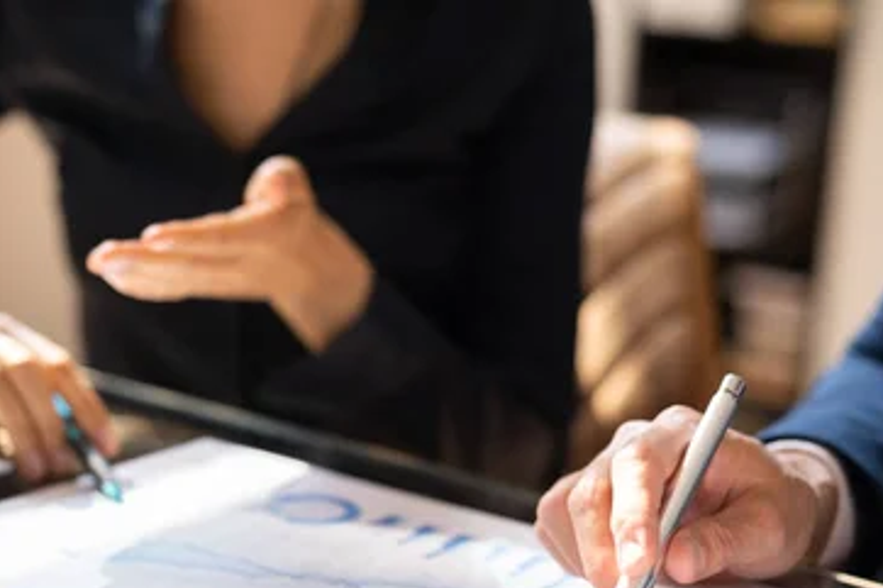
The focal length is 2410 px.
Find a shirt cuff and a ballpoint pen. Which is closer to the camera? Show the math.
Shirt cuff: at (842, 506), depth ≈ 109.2 cm
Ballpoint pen: at (672, 511), depth ≈ 96.9 cm
Depths: 96.9 < 109.2
Closer: ballpoint pen
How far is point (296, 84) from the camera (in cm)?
146.9
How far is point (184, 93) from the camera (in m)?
1.444
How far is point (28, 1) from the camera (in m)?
1.492
